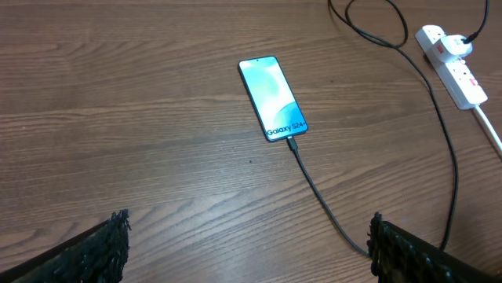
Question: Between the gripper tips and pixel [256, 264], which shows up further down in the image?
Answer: pixel [256, 264]

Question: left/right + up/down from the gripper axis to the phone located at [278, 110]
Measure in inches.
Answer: right: 1.7 in; down: 2.7 in

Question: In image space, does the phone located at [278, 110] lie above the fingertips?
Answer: yes

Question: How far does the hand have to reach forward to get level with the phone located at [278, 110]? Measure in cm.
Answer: roughly 33.7 cm

